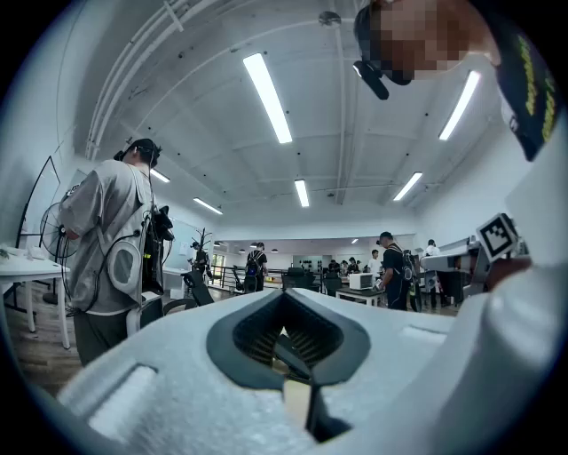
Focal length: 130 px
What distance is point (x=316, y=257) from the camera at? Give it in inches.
199.7 inches

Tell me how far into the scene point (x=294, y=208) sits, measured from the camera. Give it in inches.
199.2 inches

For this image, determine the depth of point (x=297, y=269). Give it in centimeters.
250.2 centimeters

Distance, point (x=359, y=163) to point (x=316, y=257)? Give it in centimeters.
357.0 centimeters

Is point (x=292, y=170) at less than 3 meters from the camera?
no

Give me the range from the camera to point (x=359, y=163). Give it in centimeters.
297.6 centimeters

